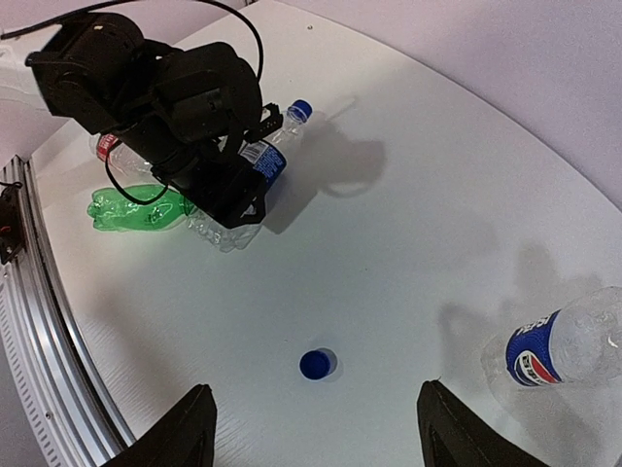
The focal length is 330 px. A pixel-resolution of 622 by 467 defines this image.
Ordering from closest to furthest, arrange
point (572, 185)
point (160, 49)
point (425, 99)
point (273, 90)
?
point (160, 49) < point (572, 185) < point (425, 99) < point (273, 90)

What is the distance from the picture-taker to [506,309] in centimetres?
32.7

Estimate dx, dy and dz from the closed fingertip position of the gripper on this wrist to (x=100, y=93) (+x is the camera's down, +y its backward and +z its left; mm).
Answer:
(-148, -89, 147)

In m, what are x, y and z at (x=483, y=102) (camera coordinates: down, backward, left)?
(-0.215, -0.473, -0.283)

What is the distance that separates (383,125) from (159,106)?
13.26 inches

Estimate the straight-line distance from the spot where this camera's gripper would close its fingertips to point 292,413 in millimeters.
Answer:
250

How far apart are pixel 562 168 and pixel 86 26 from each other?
0.595m

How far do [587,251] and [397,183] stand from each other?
287 mm

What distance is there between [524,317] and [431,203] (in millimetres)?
181

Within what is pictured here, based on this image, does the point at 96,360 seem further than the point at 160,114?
Yes

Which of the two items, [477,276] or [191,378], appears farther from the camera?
[477,276]

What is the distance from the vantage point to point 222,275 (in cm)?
38.1

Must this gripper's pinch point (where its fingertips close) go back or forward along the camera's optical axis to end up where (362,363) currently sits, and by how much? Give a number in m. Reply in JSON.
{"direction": "forward", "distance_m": 0.229}

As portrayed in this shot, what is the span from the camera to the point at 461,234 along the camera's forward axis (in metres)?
0.375

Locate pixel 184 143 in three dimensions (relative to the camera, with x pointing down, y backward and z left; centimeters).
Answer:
(-7.5, -26.1, 10.9)

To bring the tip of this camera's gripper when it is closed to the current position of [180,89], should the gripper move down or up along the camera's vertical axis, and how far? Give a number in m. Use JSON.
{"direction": "up", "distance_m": 0.151}

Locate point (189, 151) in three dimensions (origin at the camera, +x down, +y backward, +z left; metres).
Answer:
(-0.071, -0.272, 0.108)

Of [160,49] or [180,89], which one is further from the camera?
[160,49]

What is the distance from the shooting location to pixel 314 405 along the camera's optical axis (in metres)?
0.307

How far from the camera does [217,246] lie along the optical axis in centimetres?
39.8

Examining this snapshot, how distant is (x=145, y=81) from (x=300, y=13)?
59.7cm

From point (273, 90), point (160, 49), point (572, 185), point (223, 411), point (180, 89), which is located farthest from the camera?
point (273, 90)

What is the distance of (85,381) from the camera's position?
0.332 metres

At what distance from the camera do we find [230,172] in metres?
0.312

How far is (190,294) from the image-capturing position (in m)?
0.373

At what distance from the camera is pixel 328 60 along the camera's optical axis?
548 mm

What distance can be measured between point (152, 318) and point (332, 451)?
0.257 meters
